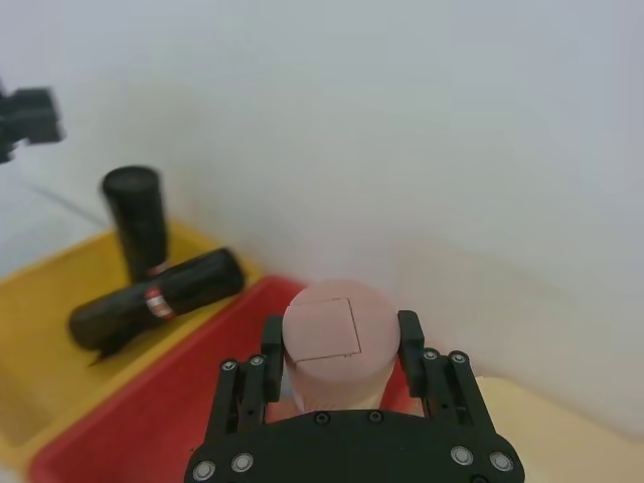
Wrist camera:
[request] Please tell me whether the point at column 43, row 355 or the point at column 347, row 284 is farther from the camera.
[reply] the point at column 43, row 355
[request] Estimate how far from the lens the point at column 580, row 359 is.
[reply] 28.4 centimetres
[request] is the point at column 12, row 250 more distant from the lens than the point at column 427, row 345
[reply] yep
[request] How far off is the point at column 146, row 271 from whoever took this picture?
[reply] 37.9 centimetres
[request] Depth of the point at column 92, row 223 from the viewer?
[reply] 54.5 centimetres
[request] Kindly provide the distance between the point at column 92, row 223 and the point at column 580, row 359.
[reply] 58.1 centimetres
